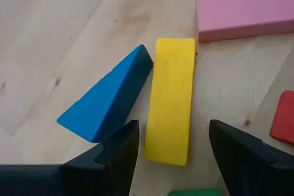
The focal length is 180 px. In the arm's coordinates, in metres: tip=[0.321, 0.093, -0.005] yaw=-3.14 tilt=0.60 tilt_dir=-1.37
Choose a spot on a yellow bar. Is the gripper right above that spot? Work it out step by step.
Yellow bar: at (170, 101)
Going straight down, the gripper lands at: (172, 130)
Offset right in the image: about 0.000 m
Offset up in the image: about 0.017 m
Image right, in the arm's axes = (cos(yaw), sin(yaw)) = (cos(-3.14), sin(-3.14)) = (-1.000, -0.002)
Image up, in the arm's axes = (-sin(yaw), cos(yaw)) = (0.002, -1.000)
Move = offset right * image right + offset up * image up = 0.000 * (-1.000, -0.002) + 0.017 * (0.002, -1.000) = (0.000, -0.017) m
New position = tip + move = (0.321, 0.093) + (0.000, -0.017) = (0.321, 0.076) m
Distance to move = sqrt(0.000^2 + (-0.017)^2) = 0.017 m
Lined up (within 0.02 m)? 0.017 < 0.02, so yes
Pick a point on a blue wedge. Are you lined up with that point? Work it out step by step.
Blue wedge: at (107, 103)
Going straight down, the gripper lands at: (172, 130)
Offset right in the image: about -0.033 m
Offset up in the image: about 0.013 m
Image right, in the arm's axes = (cos(yaw), sin(yaw)) = (cos(-3.14), sin(-3.14)) = (-1.000, -0.002)
Image up, in the arm's axes = (-sin(yaw), cos(yaw)) = (0.002, -1.000)
Move = offset right * image right + offset up * image up = -0.033 * (-1.000, -0.002) + 0.013 * (0.002, -1.000) = (0.033, -0.013) m
New position = tip + move = (0.321, 0.093) + (0.033, -0.013) = (0.354, 0.080) m
Distance to move = sqrt(0.033^2 + (-0.013)^2) = 0.035 m
Lined up (within 0.02 m)? 0.035 >= 0.02, so no
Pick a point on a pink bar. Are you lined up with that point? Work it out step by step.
Pink bar: at (256, 17)
Going straight down, the gripper lands at: (172, 130)
Offset right in the image: about 0.052 m
Offset up in the image: about 0.065 m
Image right, in the arm's axes = (cos(yaw), sin(yaw)) = (cos(-3.14), sin(-3.14)) = (-1.000, -0.002)
Image up, in the arm's axes = (-sin(yaw), cos(yaw)) = (0.002, -1.000)
Move = offset right * image right + offset up * image up = 0.052 * (-1.000, -0.002) + 0.065 * (0.002, -1.000) = (-0.052, -0.065) m
New position = tip + move = (0.321, 0.093) + (-0.052, -0.065) = (0.269, 0.028) m
Distance to move = sqrt((-0.052)^2 + (-0.065)^2) = 0.083 m
Lined up (within 0.02 m)? 0.083 >= 0.02, so no
